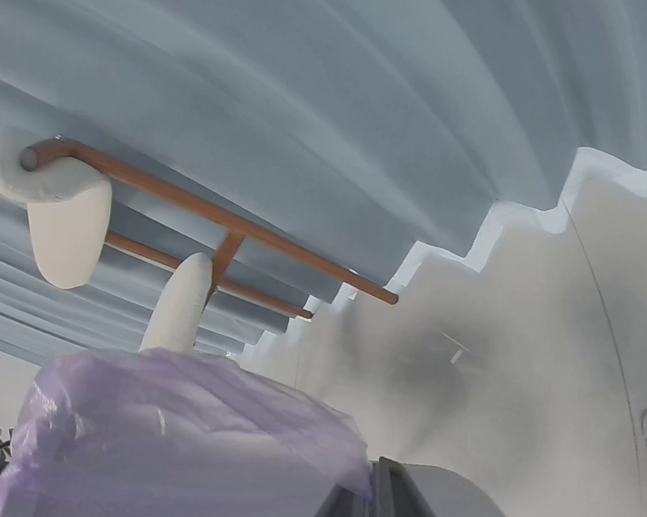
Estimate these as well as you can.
The spot at 295,338 is more remote from the camera than the spot at 528,114 by 63.0 centimetres.
The distance between the lens and the spot at 559,427 is 29.3 centimetres.
In camera coordinates, the spot at 447,185 has a depth of 47.5 centimetres.
Of the two, the spot at 531,217 and the spot at 238,342, the one nearest the camera is the spot at 531,217.
Measured from the camera, the spot at 256,160 is 50.5 centimetres away.
In the real scene, the spot at 531,217 and the spot at 559,427 are separated by 38.4 centimetres, point to point.
A straight line from the spot at 238,342 to the spot at 295,338 would be 32.2 centimetres long.
